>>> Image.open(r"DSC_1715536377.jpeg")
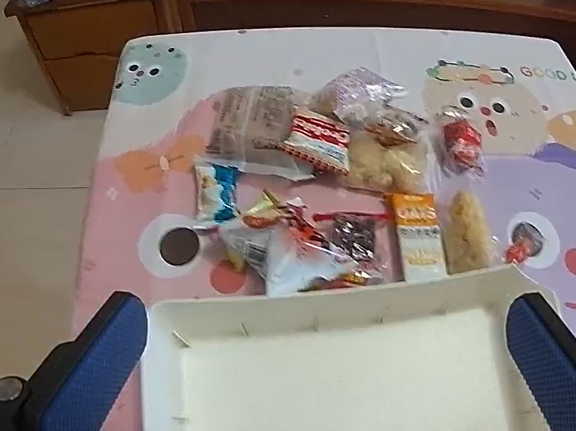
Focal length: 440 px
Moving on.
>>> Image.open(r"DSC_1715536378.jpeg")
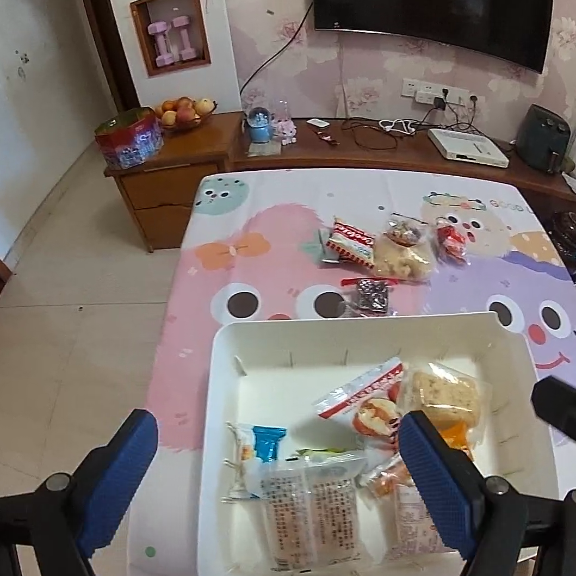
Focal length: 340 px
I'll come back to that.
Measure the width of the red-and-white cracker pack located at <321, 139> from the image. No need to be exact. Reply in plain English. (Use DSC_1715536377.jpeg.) Measured across, the red-and-white cracker pack located at <321, 139> comes to 6 cm.
